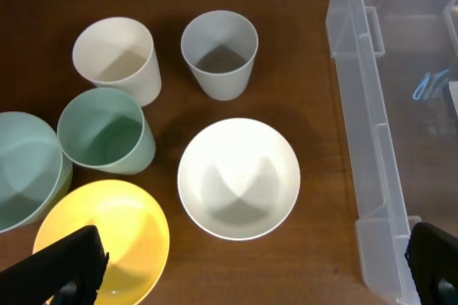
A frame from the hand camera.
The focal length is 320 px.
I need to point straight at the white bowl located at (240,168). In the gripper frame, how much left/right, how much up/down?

2.1 centimetres to the left / 12.7 centimetres down.

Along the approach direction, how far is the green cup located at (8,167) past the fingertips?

22.1 centimetres.

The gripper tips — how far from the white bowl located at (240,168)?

26.7 centimetres.

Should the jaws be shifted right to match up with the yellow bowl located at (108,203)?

No.

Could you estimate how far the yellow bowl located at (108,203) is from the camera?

33.2 centimetres.

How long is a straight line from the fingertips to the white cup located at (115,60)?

33.4 centimetres.

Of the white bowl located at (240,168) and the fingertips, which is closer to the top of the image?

The white bowl located at (240,168).

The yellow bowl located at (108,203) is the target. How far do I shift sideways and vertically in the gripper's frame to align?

15.7 centimetres to the left / 14.4 centimetres down.

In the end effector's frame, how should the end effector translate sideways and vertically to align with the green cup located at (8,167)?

27.6 centimetres to the left / 11.9 centimetres down.

